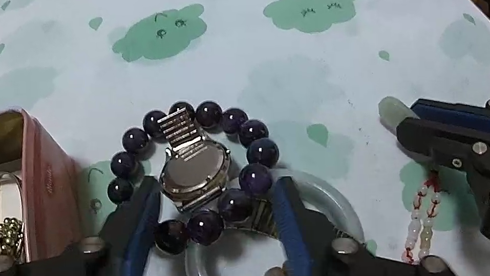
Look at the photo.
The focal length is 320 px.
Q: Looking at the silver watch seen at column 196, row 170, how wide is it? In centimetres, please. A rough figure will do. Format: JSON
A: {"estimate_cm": 3}
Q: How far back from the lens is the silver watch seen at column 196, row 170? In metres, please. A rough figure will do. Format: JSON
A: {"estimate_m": 0.13}
